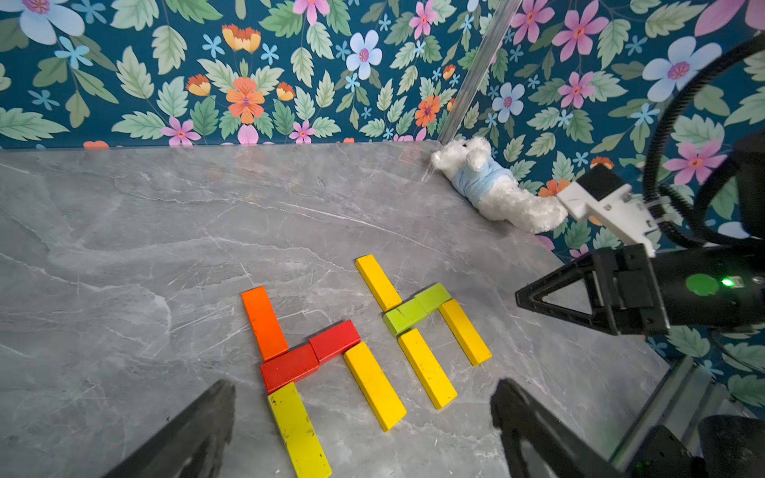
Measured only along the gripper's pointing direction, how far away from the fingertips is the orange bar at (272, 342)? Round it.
17 cm
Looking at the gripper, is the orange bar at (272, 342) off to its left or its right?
Left
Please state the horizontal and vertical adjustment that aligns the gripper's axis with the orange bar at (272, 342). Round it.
Left by 11 cm and down by 15 cm
